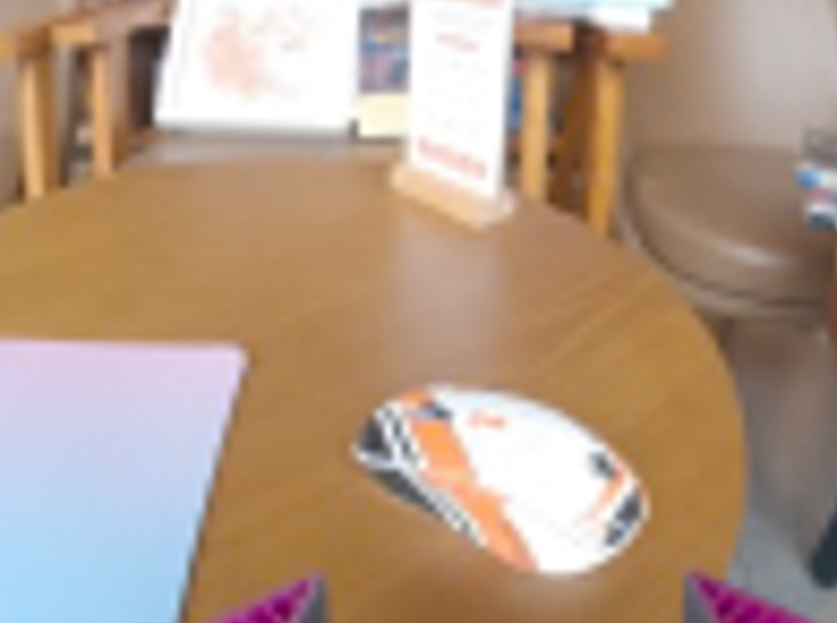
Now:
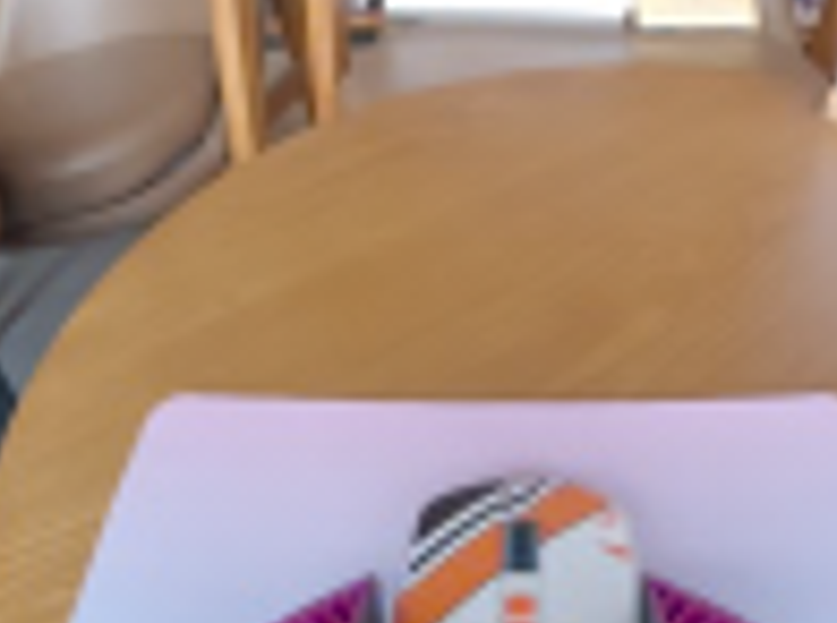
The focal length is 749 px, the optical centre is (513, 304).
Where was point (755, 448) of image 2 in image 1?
[166, 371]
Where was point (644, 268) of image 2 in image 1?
[172, 280]
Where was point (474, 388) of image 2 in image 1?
[36, 337]
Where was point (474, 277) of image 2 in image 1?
[70, 284]
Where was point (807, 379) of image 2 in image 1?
[230, 341]
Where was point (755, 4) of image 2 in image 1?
hidden
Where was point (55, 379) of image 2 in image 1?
out of view
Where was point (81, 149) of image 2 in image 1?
out of view
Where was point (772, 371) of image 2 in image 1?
[211, 336]
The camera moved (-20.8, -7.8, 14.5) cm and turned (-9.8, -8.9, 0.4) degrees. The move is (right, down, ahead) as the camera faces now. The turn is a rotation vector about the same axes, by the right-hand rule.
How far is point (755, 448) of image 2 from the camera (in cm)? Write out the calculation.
In image 1: (166, 371)
Lens distortion: too large to triangulate
Estimated depth ≈ 24.6 cm
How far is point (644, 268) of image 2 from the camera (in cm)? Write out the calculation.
In image 1: (172, 280)
Lens distortion: too large to triangulate
Estimated depth ≈ 32.6 cm
